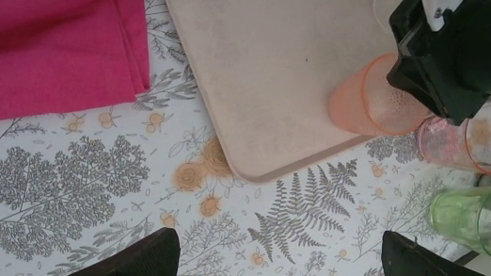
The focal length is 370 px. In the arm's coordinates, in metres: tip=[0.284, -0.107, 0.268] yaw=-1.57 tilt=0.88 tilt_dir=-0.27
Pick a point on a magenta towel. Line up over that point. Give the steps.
Magenta towel: pixel (63, 34)
Where the gripper would land: (207, 201)
Offset right in the image ≈ -0.130 m
Offset up in the image ≈ 0.152 m
Image right, in the arm's axes = (cos(yaw), sin(yaw)) = (cos(-1.57), sin(-1.57)) = (0.001, -1.000)
Image up, in the arm's axes = (-sin(yaw), cos(yaw)) = (1.000, 0.001)
Move = offset right * image right + offset up * image up = -0.130 * (0.001, -1.000) + 0.152 * (1.000, 0.001) = (0.152, 0.130) m
Goal = tip + move = (0.284, -0.107) + (0.152, 0.130) = (0.436, 0.023) m
Distance to move = sqrt(0.152^2 + 0.130^2) = 0.200 m
Lined up before moving (within 0.02 m)? 0.200 >= 0.02, so no
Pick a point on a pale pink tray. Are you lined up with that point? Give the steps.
Pale pink tray: pixel (274, 34)
Where the gripper would land: (207, 201)
Offset right in the image ≈ 0.073 m
Offset up in the image ≈ 0.184 m
Image right, in the arm's axes = (cos(yaw), sin(yaw)) = (cos(-1.57), sin(-1.57)) = (0.001, -1.000)
Image up, in the arm's axes = (-sin(yaw), cos(yaw)) = (1.000, 0.001)
Move = offset right * image right + offset up * image up = 0.073 * (0.001, -1.000) + 0.184 * (1.000, 0.001) = (0.184, -0.073) m
Goal = tip + move = (0.284, -0.107) + (0.184, -0.073) = (0.468, -0.180) m
Distance to move = sqrt(0.184^2 + (-0.073)^2) = 0.198 m
Lined up (within 0.02 m)? 0.198 >= 0.02, so no
